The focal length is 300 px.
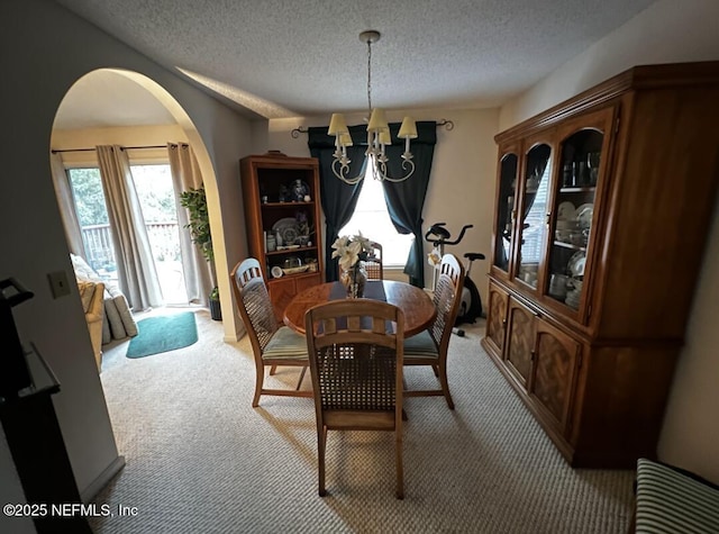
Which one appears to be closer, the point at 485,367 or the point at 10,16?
the point at 10,16

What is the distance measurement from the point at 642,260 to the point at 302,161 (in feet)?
9.66

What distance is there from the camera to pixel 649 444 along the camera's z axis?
1610 millimetres

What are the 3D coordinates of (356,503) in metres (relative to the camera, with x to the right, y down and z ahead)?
(-0.01, 1.15, 1.49)

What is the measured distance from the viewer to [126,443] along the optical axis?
6.17 ft

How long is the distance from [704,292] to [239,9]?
257 cm

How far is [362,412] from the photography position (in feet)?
4.89

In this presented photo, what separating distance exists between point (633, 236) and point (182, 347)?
3580 mm

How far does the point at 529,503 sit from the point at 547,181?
1741mm

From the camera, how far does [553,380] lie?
71.3 inches

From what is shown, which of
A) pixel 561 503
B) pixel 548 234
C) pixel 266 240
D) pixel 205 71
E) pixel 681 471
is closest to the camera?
pixel 681 471

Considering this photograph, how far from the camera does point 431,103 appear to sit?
10.7 feet

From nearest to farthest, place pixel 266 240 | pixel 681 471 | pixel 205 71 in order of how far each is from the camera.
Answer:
pixel 681 471 → pixel 205 71 → pixel 266 240

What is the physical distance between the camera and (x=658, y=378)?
4.98 ft

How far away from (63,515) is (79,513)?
2.5 inches

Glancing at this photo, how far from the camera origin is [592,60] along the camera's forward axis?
203 cm

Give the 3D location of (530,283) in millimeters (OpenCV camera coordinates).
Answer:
(1167, 115, 2072)

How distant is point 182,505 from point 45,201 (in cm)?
157

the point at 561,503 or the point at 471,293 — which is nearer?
the point at 561,503

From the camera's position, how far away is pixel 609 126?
4.36 ft

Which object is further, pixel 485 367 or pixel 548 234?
pixel 485 367

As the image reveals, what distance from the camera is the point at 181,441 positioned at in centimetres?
189

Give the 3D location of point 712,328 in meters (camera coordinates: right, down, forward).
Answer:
(1.56, 0.27, 1.34)
